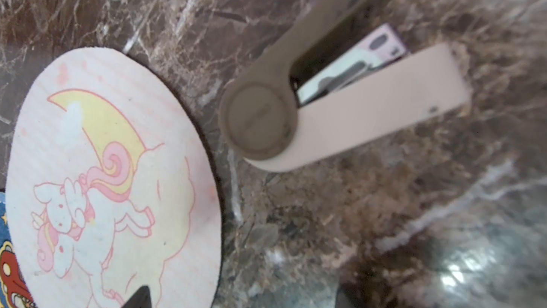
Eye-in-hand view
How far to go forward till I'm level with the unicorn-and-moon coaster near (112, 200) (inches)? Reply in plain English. Ignoring sideways offset, the unicorn-and-moon coaster near (112, 200) is ahead of the fingertips along the approach axis by 2.1 in.
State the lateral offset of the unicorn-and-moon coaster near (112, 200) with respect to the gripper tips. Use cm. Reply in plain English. The left/right gap between the gripper fingers and the unicorn-and-moon coaster near (112, 200) measures 7.7 cm to the left.
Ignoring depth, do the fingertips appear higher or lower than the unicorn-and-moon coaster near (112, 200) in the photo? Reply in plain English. The fingertips are lower in the photo.
